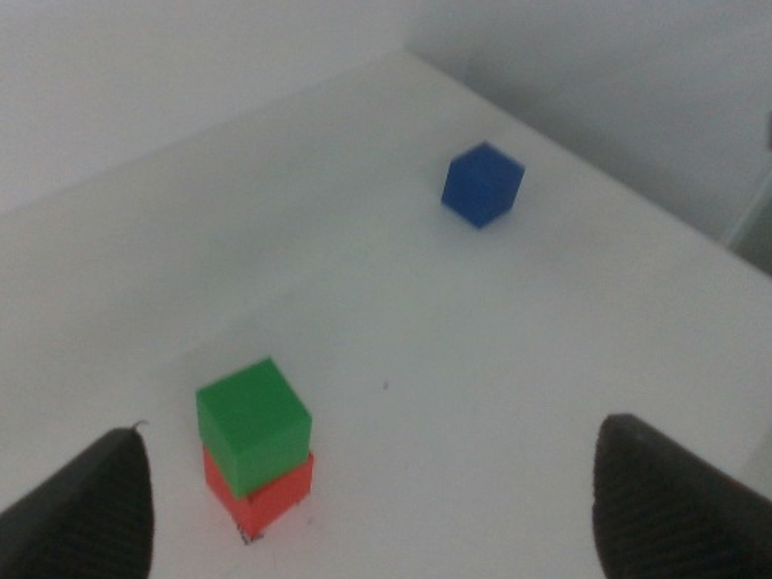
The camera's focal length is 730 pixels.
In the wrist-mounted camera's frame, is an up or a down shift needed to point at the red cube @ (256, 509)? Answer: down
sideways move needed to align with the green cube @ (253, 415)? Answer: left 5.8 cm
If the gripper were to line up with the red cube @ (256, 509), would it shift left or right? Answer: left
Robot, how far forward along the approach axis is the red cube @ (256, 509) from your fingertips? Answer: 27.8 cm
